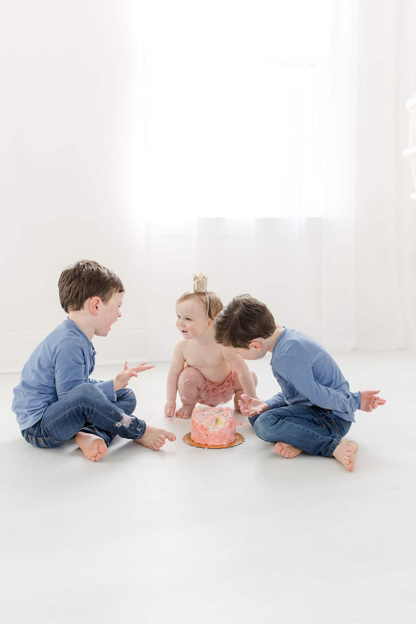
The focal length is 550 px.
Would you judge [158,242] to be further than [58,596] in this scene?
Yes

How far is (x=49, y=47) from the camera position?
2.47 meters

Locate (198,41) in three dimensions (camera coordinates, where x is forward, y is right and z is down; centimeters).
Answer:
(259, -4, -128)

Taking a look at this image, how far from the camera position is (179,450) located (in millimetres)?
1523

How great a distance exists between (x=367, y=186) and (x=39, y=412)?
2.23 meters

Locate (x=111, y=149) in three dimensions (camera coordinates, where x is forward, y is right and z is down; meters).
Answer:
(2.60, -0.46, -0.77)

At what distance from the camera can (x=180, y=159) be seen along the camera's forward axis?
2.61 metres

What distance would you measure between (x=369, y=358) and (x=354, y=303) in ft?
1.25

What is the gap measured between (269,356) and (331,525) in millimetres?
1757

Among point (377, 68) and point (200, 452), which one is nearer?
point (200, 452)

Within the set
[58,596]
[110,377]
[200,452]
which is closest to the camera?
[58,596]

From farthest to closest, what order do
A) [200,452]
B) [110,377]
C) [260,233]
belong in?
[260,233], [110,377], [200,452]

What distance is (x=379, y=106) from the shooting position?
293cm

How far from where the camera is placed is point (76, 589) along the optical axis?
35.1 inches

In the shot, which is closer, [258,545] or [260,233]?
[258,545]

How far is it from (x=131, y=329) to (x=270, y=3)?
68.9 inches

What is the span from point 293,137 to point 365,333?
3.72 feet

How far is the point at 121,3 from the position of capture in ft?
8.30

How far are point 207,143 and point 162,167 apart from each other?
0.26 meters

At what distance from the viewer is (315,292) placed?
9.66 ft

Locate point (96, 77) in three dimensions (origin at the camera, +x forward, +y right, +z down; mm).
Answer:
(2547, -517, -1085)

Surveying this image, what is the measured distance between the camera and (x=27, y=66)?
245cm

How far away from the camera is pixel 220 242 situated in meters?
2.75
